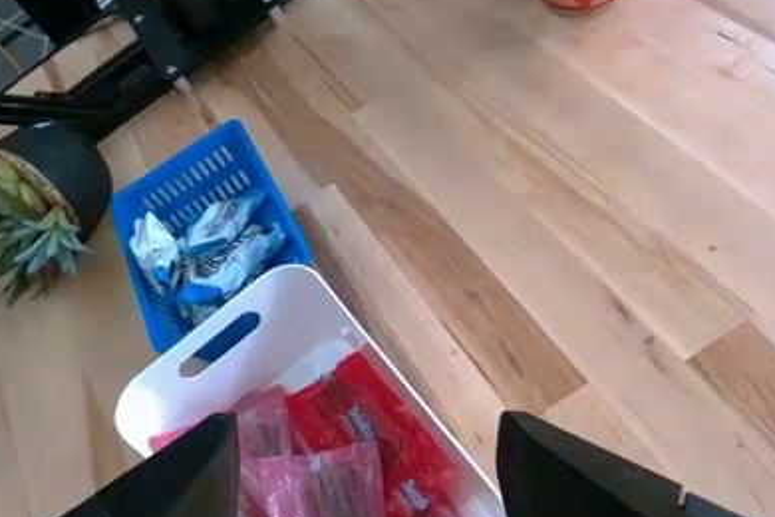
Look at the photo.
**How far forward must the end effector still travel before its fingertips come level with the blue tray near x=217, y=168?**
roughly 0.399 metres

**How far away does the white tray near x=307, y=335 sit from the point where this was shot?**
roughly 0.394 metres

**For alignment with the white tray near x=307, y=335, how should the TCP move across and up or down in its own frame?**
0.017 metres left; 0.087 metres down

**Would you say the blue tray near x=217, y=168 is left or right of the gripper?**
left

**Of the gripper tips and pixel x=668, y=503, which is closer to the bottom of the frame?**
pixel x=668, y=503

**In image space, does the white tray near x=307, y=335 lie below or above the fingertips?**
above

